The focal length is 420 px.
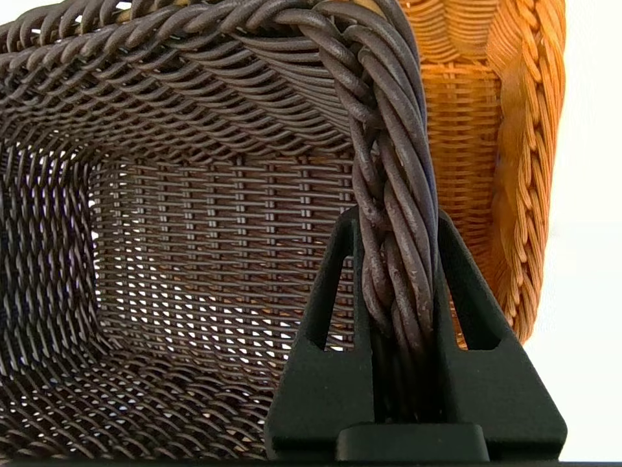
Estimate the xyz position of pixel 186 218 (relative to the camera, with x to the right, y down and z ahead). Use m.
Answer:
(-0.073, -0.009, 0.255)

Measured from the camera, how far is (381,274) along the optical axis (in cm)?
9.3

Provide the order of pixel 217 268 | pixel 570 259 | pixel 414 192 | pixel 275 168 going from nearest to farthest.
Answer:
pixel 414 192 → pixel 275 168 → pixel 217 268 → pixel 570 259

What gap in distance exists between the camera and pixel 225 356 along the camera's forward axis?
0.26 meters

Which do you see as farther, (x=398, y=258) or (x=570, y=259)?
(x=570, y=259)

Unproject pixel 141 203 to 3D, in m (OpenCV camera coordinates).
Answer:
(-0.103, -0.018, 0.268)

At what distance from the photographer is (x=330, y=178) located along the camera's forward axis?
0.694ft

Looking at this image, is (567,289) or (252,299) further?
(567,289)

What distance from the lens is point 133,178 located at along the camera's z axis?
268 mm

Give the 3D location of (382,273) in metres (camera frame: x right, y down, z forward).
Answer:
(0.016, 0.009, 0.094)

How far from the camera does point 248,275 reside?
24.1cm

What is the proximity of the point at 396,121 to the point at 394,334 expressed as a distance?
0.05 m

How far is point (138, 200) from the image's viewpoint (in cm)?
26.9

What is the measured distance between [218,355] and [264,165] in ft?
0.39

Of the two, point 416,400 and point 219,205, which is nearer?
point 416,400

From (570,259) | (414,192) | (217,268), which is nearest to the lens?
(414,192)

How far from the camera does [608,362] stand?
0.28 meters

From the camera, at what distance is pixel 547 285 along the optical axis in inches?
11.60

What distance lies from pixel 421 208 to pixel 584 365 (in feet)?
0.96

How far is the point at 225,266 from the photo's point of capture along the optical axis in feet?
0.81

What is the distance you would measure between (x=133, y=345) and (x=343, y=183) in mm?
185

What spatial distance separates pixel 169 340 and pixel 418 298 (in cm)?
22.3

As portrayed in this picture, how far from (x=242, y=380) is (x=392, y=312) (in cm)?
18.2
